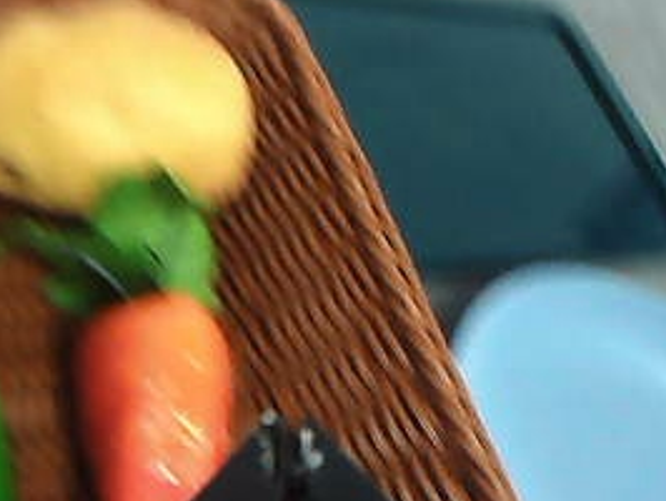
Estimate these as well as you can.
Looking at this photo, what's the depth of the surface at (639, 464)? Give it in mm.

448 mm, roughly.

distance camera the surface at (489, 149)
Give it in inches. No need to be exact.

20 in, roughly.

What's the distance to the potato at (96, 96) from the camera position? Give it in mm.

Approximately 305 mm.

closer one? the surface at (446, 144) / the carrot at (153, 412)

The carrot at (153, 412), I think.

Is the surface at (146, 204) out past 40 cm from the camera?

no

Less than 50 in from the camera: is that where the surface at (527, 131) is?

yes

